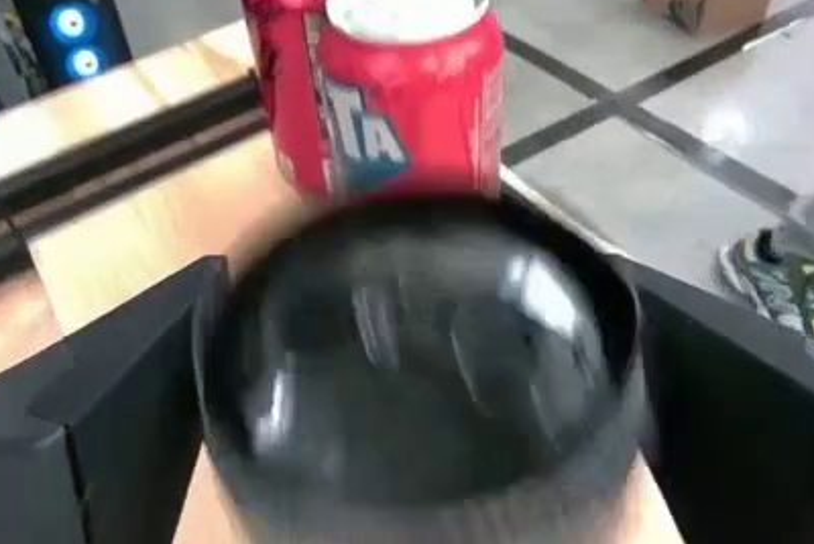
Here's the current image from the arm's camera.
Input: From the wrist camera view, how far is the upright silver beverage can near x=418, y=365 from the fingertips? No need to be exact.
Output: 0.03 m
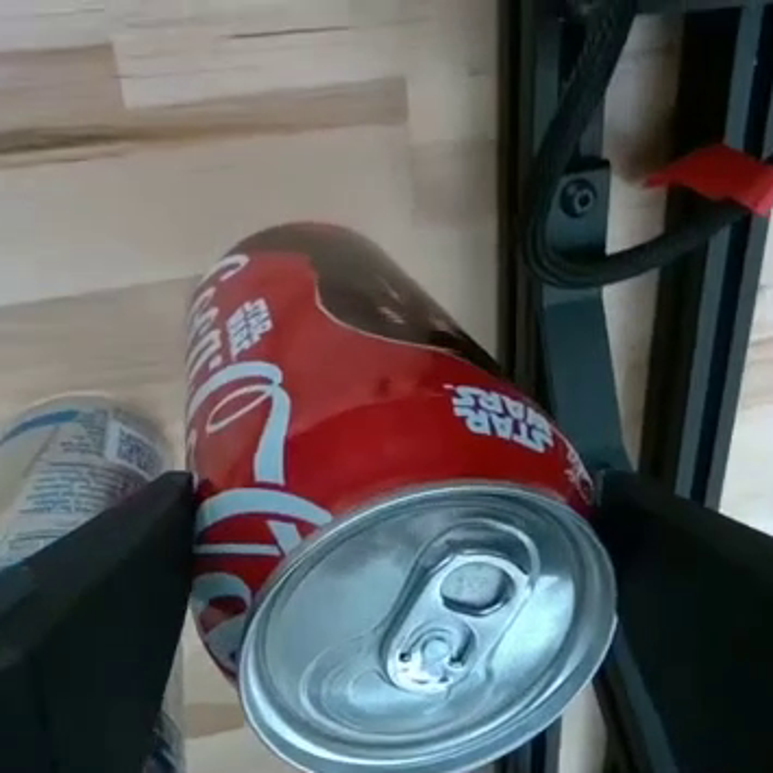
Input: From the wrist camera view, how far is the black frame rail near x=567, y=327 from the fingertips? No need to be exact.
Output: 0.10 m
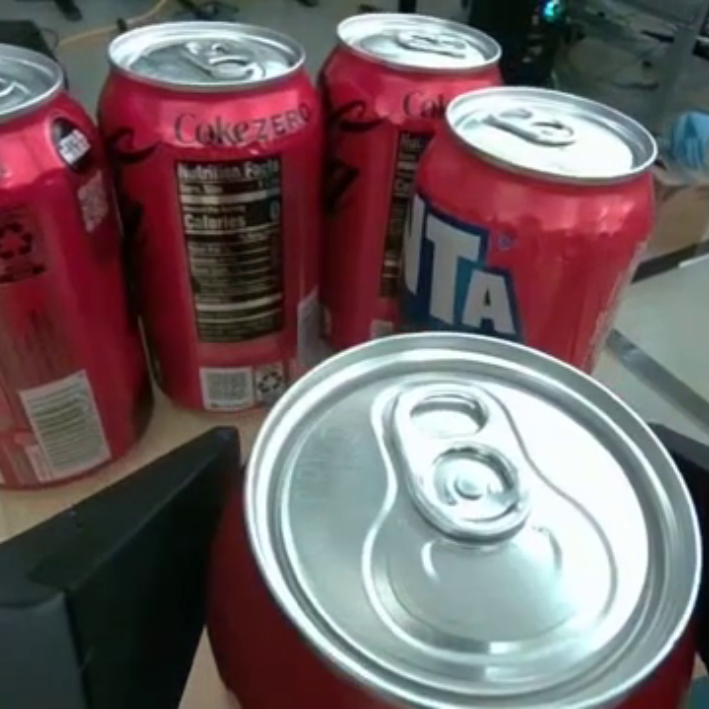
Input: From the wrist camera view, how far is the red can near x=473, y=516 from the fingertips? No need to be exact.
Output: 0.04 m
